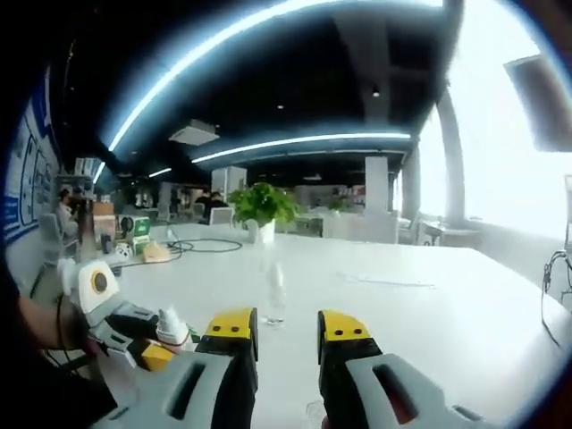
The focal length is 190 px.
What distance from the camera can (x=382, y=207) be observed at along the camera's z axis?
4703 mm

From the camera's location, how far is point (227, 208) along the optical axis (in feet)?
9.314

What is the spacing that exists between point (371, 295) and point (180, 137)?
4328 millimetres

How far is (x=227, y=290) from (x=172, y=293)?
139 millimetres

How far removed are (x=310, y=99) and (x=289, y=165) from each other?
2524mm

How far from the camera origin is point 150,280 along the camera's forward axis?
0.392 metres

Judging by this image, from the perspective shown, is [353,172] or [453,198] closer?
[453,198]

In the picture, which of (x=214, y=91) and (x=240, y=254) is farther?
(x=214, y=91)

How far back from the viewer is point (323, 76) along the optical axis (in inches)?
78.37

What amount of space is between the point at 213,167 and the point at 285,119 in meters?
2.837

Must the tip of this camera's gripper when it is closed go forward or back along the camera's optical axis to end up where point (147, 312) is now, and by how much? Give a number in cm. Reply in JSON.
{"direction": "forward", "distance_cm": 3.4}

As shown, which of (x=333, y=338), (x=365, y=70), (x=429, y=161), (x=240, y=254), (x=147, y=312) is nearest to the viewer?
(x=333, y=338)

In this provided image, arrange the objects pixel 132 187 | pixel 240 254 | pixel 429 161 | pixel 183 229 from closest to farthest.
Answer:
pixel 240 254, pixel 183 229, pixel 429 161, pixel 132 187

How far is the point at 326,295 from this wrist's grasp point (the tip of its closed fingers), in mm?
316

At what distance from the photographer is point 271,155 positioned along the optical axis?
4.607 m

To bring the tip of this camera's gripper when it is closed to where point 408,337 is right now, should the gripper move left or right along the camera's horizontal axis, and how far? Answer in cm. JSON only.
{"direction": "right", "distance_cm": 17.8}

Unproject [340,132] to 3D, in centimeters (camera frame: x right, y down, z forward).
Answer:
(94.6, -180.1, 346.9)

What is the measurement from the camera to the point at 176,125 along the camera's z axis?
2.877 meters

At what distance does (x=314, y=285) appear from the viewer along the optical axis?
47.4 cm

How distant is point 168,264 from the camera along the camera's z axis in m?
0.531

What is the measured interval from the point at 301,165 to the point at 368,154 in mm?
1853

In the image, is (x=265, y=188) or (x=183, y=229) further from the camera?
(x=183, y=229)

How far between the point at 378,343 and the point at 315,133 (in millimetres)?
3953

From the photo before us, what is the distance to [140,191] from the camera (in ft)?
13.700

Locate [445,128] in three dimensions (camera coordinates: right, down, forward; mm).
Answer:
(2107, -1302, 1770)

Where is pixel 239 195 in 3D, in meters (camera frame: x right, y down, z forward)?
(-0.268, -0.129, 0.894)

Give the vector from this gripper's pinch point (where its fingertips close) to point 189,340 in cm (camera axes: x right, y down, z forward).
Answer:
(-11.3, 5.9, 0.9)
